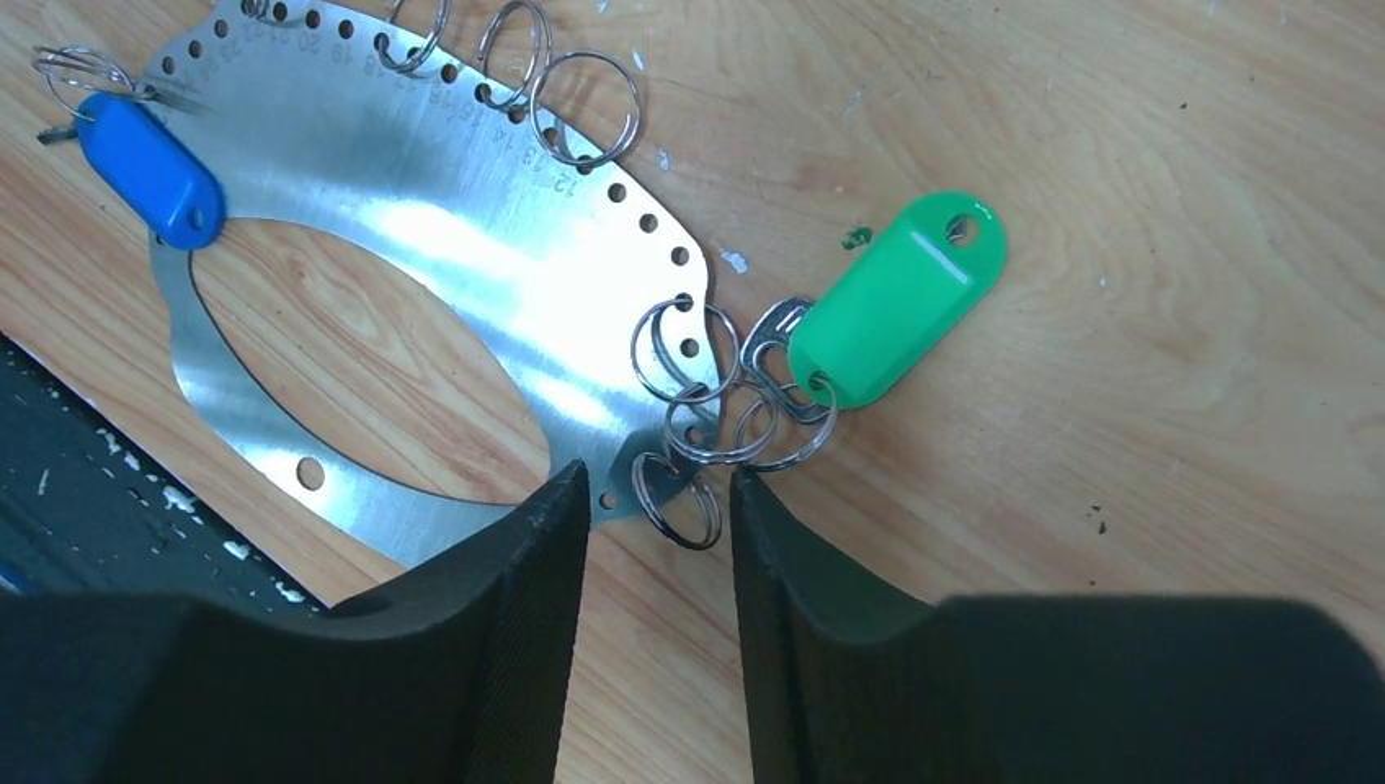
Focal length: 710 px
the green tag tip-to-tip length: 2 in
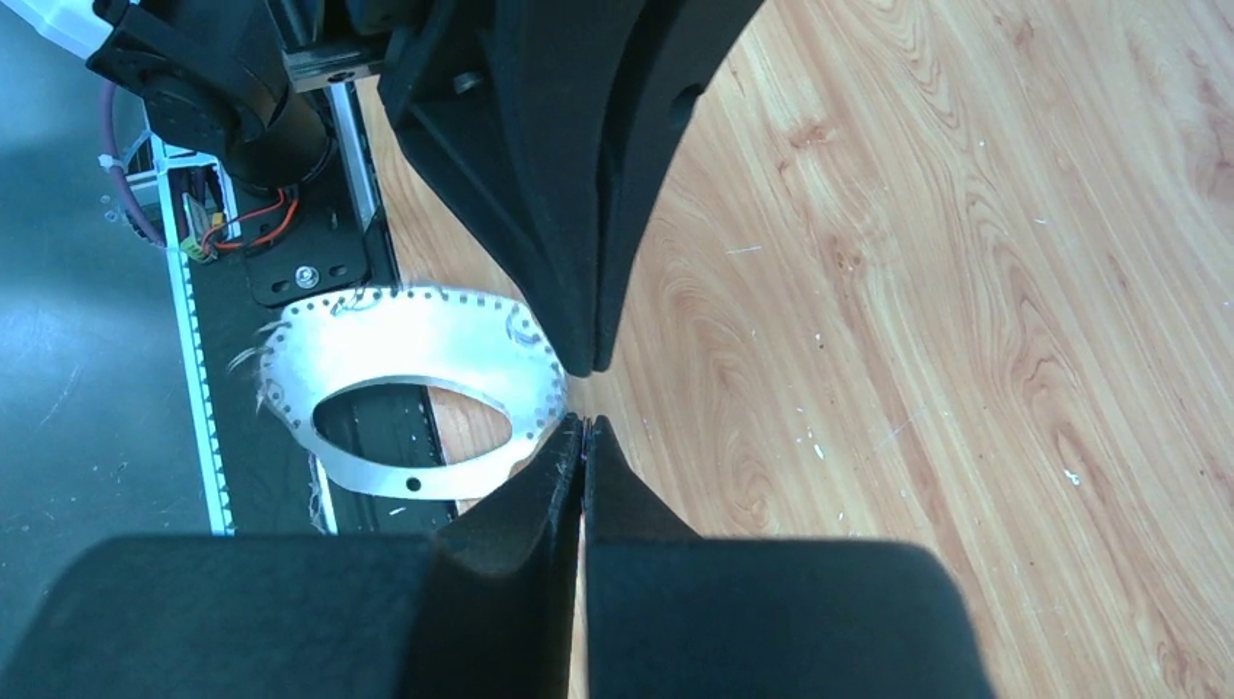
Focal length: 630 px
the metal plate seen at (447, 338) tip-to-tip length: 7 in
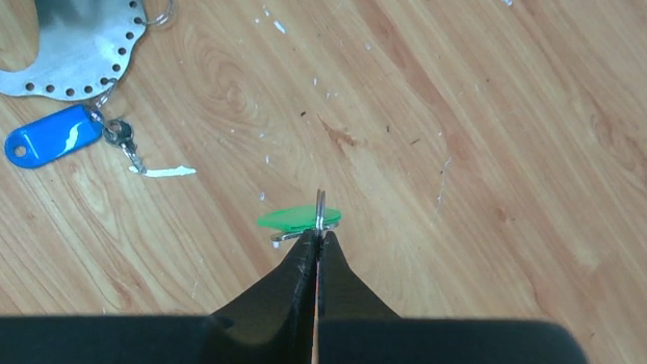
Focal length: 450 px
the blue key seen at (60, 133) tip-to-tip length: 2 in
